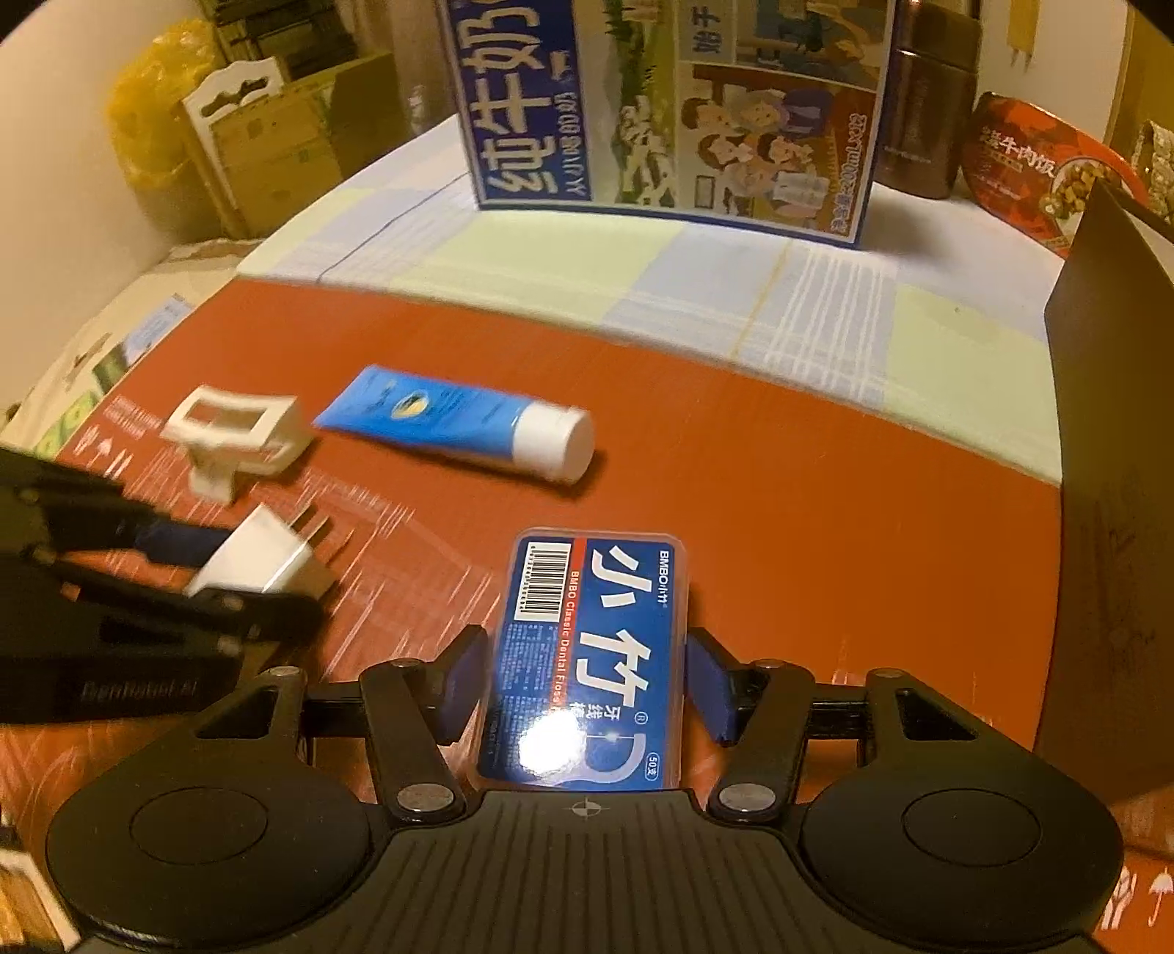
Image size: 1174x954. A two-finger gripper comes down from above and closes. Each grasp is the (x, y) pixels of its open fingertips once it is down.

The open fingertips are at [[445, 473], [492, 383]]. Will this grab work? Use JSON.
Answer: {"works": true}

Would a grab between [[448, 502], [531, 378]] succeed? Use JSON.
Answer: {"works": true}

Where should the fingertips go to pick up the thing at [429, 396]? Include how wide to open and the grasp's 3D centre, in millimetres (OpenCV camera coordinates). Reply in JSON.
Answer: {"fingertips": [[420, 474], [489, 379]], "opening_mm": 59, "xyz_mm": [-55, -36, 232]}

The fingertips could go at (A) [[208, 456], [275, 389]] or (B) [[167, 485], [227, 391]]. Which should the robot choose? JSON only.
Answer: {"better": "B", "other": "finger_hits_object"}

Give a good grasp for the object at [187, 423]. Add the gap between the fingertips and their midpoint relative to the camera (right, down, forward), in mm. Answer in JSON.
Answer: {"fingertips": [[215, 538], [304, 393]], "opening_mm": 89, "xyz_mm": [-155, -23, 231]}

